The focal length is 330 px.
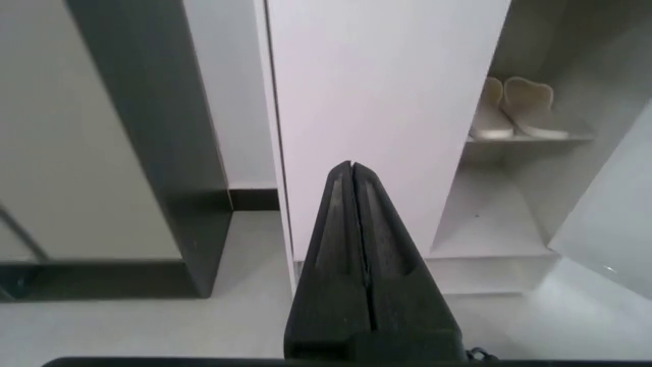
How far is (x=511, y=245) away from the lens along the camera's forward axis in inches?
24.10

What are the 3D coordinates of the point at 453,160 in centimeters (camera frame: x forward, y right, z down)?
(45.5, 17.8, -3.9)

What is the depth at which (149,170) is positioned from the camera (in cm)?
45.9

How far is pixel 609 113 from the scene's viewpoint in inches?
18.23

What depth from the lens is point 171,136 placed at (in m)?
0.523

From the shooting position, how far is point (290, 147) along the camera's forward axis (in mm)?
435

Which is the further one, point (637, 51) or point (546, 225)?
point (546, 225)

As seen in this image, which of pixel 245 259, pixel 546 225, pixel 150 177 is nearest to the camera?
pixel 150 177

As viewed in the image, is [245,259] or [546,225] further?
[245,259]

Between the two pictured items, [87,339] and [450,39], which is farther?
[87,339]

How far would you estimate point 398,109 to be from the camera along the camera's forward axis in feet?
1.326

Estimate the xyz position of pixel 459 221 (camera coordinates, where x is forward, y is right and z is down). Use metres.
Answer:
(0.648, 0.265, 0.063)

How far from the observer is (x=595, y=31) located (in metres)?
0.494

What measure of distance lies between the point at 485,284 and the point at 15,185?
0.817m

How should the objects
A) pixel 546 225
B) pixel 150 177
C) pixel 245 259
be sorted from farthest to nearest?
pixel 245 259 > pixel 546 225 > pixel 150 177

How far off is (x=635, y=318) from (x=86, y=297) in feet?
3.572

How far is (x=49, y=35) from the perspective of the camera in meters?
0.341

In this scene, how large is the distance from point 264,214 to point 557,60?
2.236 ft

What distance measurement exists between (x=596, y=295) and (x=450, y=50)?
653 mm

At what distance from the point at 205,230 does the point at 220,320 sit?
0.582 ft

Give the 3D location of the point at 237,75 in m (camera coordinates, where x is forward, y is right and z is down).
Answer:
(0.639, -0.162, -0.215)

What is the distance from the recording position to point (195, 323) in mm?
650

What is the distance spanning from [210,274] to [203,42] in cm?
45.2
